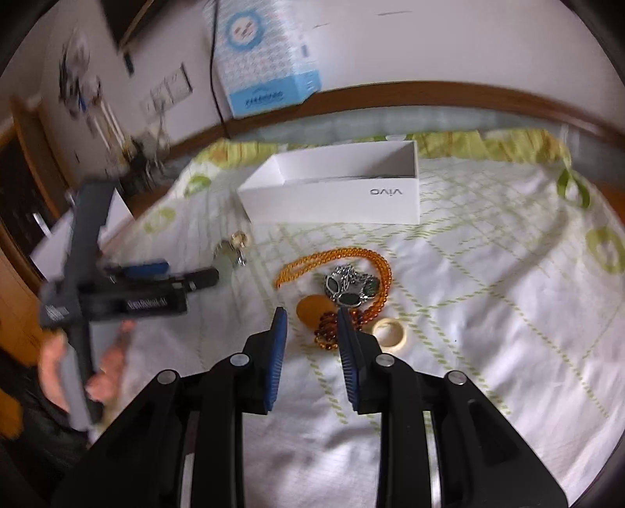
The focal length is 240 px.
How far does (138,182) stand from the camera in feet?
2.44

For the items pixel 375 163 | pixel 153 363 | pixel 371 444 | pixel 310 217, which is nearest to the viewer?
pixel 371 444

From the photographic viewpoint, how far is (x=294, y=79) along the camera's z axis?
0.29 meters

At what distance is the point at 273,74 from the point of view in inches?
11.50

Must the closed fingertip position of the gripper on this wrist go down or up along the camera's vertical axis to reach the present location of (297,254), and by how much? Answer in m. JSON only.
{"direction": "up", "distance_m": 0.038}

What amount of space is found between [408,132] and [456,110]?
98 millimetres

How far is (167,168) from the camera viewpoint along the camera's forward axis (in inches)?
23.76

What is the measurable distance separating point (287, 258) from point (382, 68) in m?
0.34

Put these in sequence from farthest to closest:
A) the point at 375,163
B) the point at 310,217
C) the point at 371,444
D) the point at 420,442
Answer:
1. the point at 375,163
2. the point at 310,217
3. the point at 371,444
4. the point at 420,442

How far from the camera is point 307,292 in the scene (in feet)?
0.58

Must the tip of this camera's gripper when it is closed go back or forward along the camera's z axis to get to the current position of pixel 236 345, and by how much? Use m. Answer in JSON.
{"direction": "forward", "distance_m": 0.030}

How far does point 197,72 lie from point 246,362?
2.018ft

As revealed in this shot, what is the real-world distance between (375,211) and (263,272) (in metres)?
0.11

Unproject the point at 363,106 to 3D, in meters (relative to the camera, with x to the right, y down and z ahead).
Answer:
(0.083, -0.239, 0.323)

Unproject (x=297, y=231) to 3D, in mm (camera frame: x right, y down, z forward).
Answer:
(-14, -25, 236)

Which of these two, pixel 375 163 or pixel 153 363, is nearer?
pixel 153 363

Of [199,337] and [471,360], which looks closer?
[471,360]

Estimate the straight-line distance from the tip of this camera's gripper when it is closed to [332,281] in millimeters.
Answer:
49

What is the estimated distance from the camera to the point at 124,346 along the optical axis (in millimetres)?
182

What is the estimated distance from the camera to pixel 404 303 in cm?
14.6

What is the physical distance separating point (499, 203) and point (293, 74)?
325 millimetres

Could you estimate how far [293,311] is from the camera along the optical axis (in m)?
0.17

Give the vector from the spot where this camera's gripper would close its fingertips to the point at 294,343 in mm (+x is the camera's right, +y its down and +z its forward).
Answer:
(-12, 20, 20)

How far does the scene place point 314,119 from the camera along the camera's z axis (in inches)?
15.61

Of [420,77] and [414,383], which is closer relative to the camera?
[414,383]

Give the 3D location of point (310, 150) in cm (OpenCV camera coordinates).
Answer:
(0.0, -13.1, 27.9)

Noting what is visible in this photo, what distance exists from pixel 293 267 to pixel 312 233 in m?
0.04
